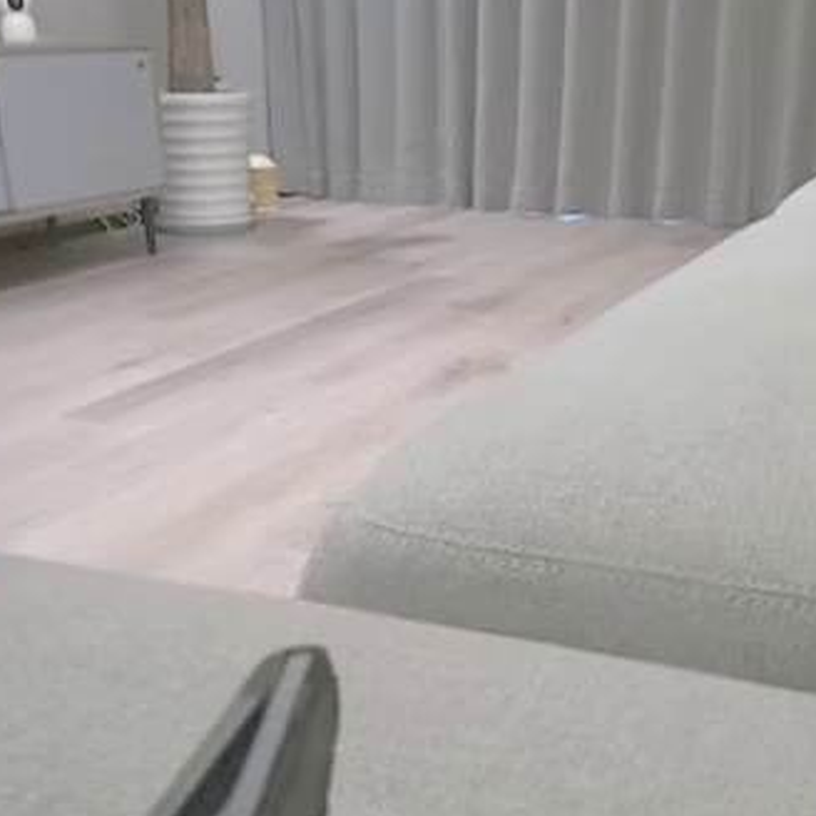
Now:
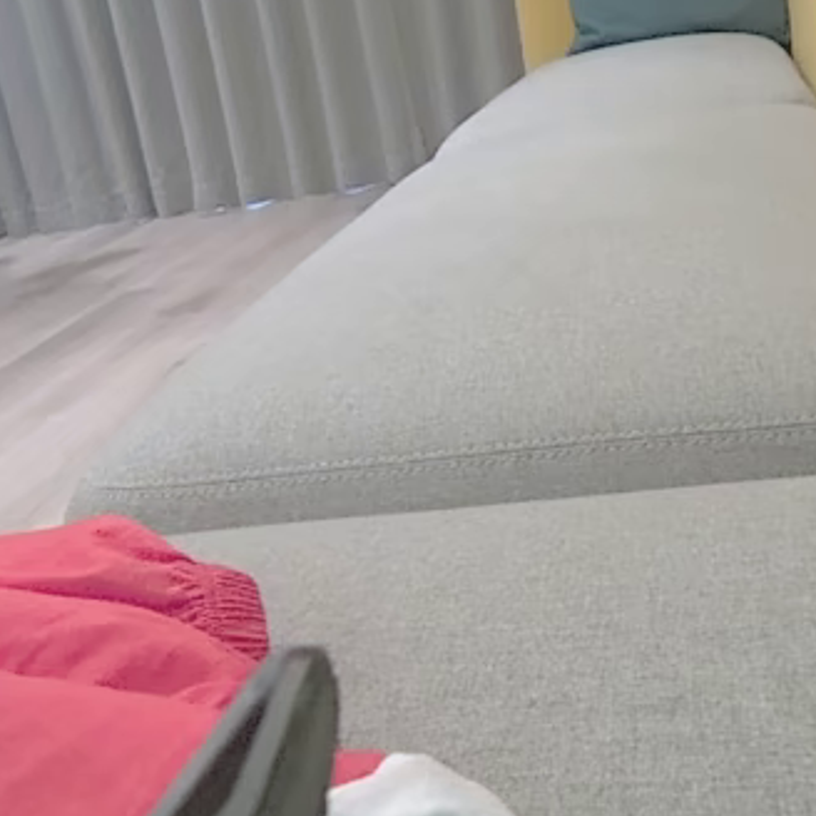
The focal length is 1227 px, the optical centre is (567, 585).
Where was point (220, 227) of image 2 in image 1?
[530, 231]
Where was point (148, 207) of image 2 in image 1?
[466, 198]
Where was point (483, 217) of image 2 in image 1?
out of view
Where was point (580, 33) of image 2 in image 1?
out of view
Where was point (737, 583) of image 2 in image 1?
out of view
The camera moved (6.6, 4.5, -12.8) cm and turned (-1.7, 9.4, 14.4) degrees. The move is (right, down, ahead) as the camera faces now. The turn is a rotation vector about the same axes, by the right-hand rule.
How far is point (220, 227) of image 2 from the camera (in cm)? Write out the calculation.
Match in image 1: (530, 231)
Lens distortion: small
With the camera's turn undone = (530, 231) rotated by (1.7, -9.4, -14.4) degrees = (231, 229)
Shift in x = 231 - 220 = 11 px
Pixels from centre = 231 - 567 = -336 px
Depth = (focal length * move right - pixels from centre * move ahead) / shift = (1227 * 6.6 - (-336) * (-12.8)) / 11 = (8098.2 - 4300.8) / 11 = 3797.4 / 11 = 345.2 cm
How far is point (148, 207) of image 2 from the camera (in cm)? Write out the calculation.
Match in image 1: (466, 198)
Lens distortion: small
With the camera's turn undone = (466, 198) rotated by (1.7, -9.4, -14.4) degrees = (155, 209)
Shift in x = 155 - 148 = 7 px, too small to triangulate
Estimated depth ≈ 388.6 cm
